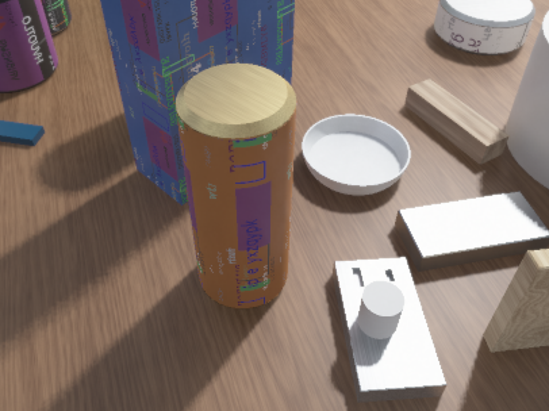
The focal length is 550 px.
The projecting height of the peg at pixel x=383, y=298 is 2.2 centimeters.
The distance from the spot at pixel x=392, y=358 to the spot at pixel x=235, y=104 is 15.2 centimeters.
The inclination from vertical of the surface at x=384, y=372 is 90°.
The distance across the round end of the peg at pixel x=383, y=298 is 2.1 centimeters.
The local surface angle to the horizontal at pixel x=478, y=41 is 90°.
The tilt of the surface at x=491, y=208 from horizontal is 0°.
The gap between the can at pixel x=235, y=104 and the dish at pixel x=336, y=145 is 5.9 centimeters.
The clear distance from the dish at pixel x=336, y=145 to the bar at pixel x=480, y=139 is 4.2 centimeters.
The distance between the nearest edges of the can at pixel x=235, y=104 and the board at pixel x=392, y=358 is 2.7 centimeters.
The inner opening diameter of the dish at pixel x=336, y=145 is 7.3 centimeters.
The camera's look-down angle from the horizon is 47°.
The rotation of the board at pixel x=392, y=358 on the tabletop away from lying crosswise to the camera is 85°.
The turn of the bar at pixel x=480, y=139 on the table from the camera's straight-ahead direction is 32°.
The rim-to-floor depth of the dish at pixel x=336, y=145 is 1.2 centimeters.
